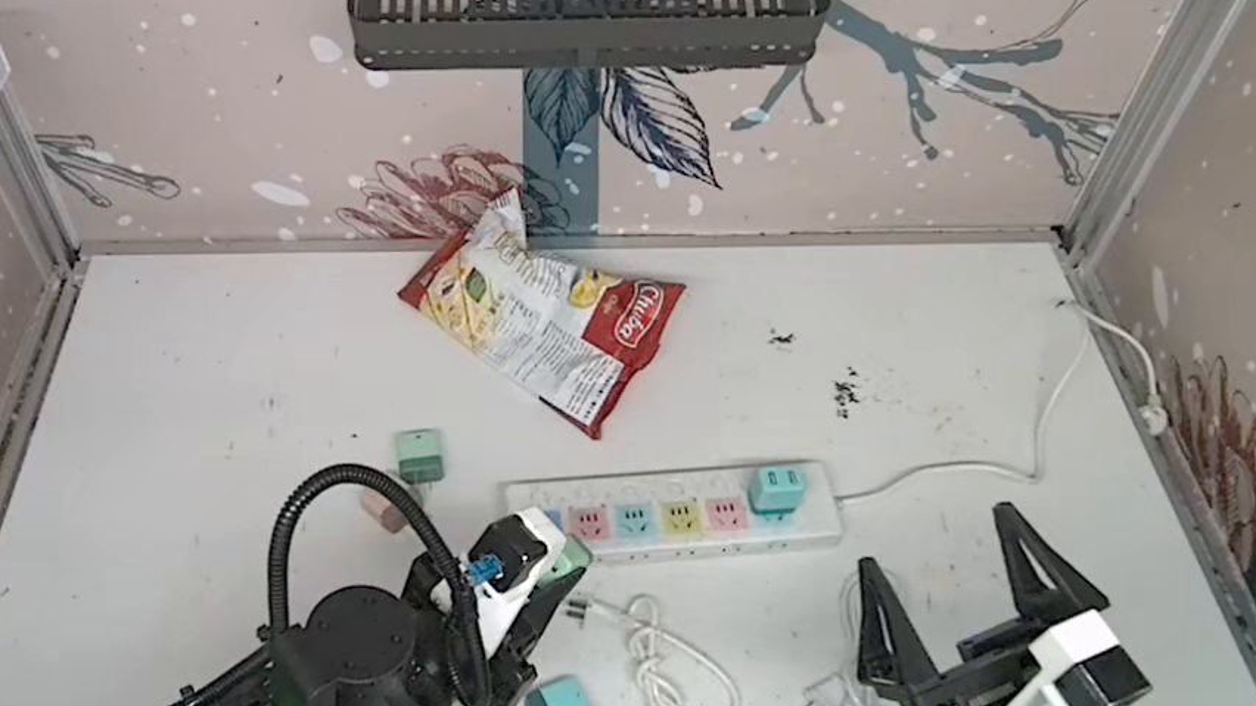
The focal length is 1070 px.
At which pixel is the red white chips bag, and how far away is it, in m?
(580, 344), 1.082 m
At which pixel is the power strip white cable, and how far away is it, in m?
(1155, 416), 1.113 m
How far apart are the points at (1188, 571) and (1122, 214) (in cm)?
42.3
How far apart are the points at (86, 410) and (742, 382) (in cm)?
67.7
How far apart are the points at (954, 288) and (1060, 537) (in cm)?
30.7
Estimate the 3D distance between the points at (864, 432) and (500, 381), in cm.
37.2
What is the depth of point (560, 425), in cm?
107.6
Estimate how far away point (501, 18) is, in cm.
107.3
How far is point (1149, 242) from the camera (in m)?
1.214
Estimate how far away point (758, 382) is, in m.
1.114
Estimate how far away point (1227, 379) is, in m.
1.017
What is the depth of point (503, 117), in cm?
116.1
